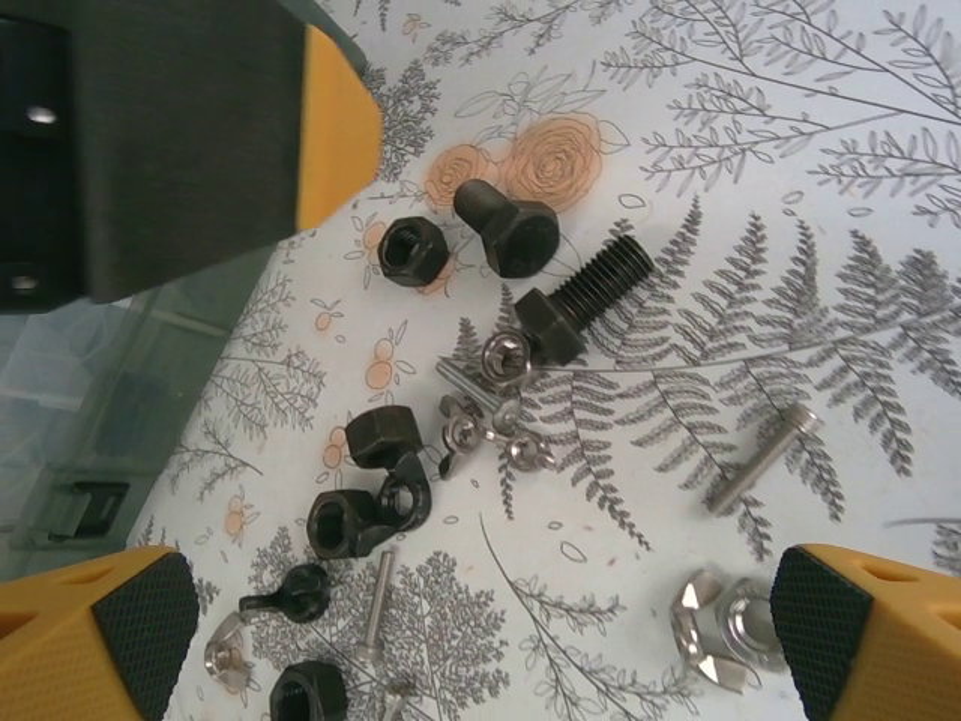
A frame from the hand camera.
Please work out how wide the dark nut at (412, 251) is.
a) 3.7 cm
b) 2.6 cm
b)
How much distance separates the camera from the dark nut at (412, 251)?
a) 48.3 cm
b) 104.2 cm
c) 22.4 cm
c)
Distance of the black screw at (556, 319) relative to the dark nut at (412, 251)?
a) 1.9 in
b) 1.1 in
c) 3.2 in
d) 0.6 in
c)
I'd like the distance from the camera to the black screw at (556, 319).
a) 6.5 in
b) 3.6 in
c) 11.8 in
a)
